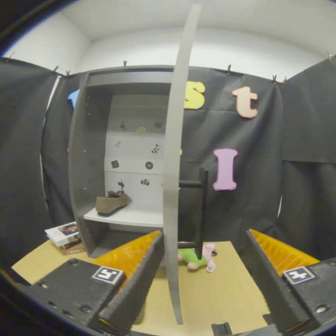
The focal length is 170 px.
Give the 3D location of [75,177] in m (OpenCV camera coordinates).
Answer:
(-0.365, 0.040, 0.570)

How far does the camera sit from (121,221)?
56.8 cm

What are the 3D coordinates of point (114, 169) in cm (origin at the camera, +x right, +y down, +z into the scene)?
(-27.5, 0.9, 80.6)

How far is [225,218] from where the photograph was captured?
1.090m

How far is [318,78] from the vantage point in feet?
1.704

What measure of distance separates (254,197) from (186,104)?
893mm

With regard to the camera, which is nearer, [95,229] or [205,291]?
[205,291]

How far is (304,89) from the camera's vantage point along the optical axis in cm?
66.9

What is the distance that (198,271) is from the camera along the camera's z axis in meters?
0.668

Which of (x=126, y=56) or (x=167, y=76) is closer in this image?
(x=167, y=76)

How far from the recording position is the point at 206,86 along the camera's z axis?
1041mm

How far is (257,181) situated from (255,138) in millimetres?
349

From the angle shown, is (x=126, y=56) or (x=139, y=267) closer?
(x=139, y=267)

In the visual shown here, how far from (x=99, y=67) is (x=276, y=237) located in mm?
2162

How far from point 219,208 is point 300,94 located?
1096 millimetres

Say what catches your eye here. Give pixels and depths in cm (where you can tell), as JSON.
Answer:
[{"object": "shoe", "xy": [112, 203], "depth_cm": 64.3}, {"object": "cabinet", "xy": [90, 162], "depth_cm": 67.7}, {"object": "bench", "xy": [217, 295]}, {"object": "soft toy", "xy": [199, 257]}]

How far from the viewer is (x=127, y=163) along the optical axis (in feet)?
2.638

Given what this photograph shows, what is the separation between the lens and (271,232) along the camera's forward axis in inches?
38.79
